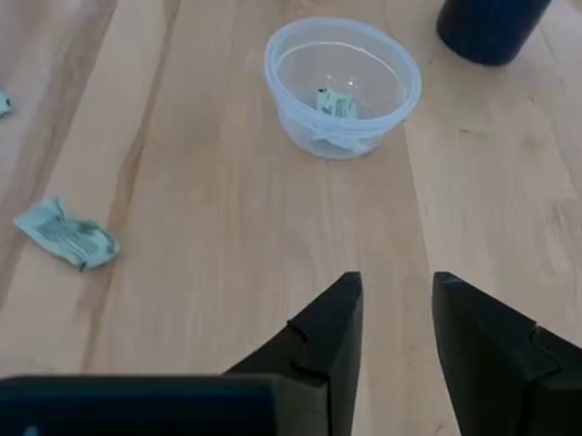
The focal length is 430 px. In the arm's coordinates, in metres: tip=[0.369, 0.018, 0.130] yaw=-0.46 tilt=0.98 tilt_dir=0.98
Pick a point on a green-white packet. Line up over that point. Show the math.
Green-white packet: pixel (75, 239)
Going straight down, the gripper lands at: (325, 400)
Offset right in the picture ~ -0.142 m
Offset up in the picture ~ 0.075 m
Picture right, in the arm's axes = (cos(yaw), sin(yaw)) = (cos(-0.46), sin(-0.46)) = (0.896, -0.444)
Picture up, in the arm's axes = (-sin(yaw), cos(yaw)) = (0.444, 0.896)
Move = offset right * picture right + offset up * picture up = -0.142 * (0.896, -0.444) + 0.075 * (0.444, 0.896) = (-0.094, 0.130) m
Goal = tip + move = (0.369, 0.018) + (-0.094, 0.130) = (0.275, 0.148) m
Distance to move = sqrt((-0.094)**2 + 0.130**2) = 0.160 m
Lined up already (within 0.02 m)? 0.160 >= 0.02, so no
